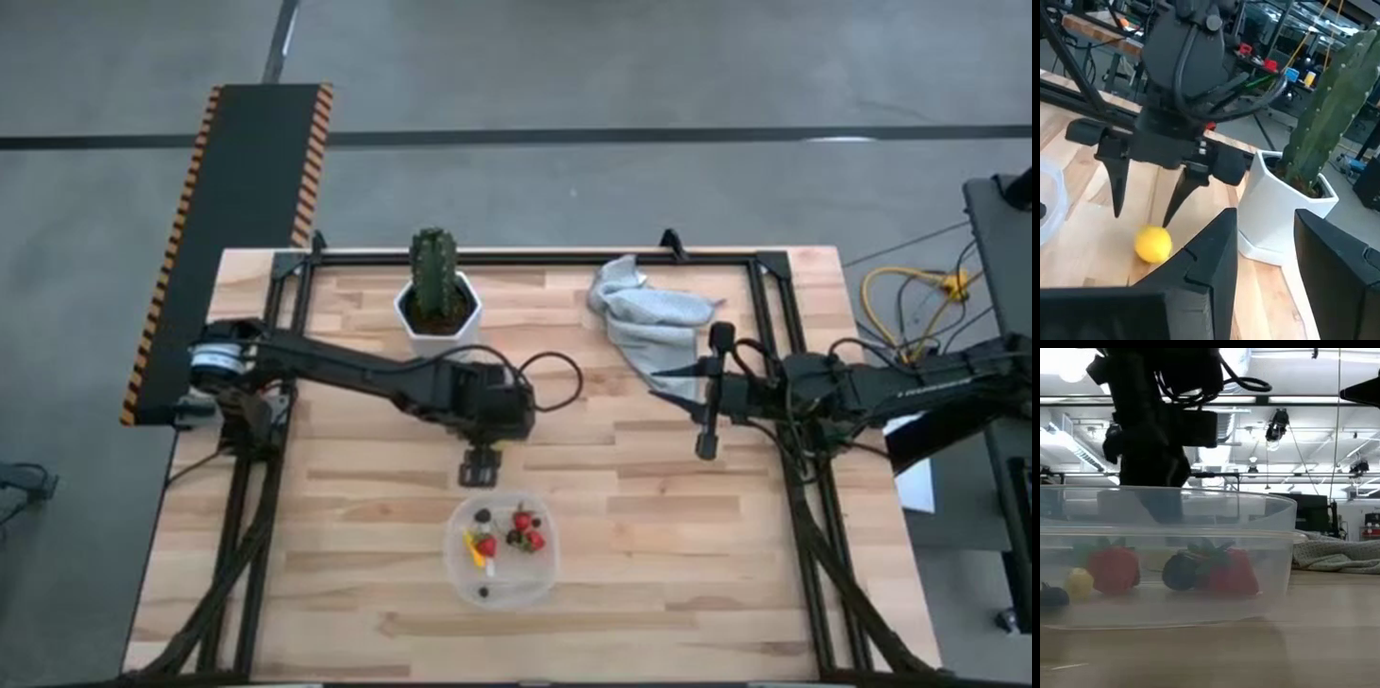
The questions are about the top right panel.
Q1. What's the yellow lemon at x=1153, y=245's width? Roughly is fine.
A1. 44 mm

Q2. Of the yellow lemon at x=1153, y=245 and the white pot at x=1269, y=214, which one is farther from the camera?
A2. the white pot

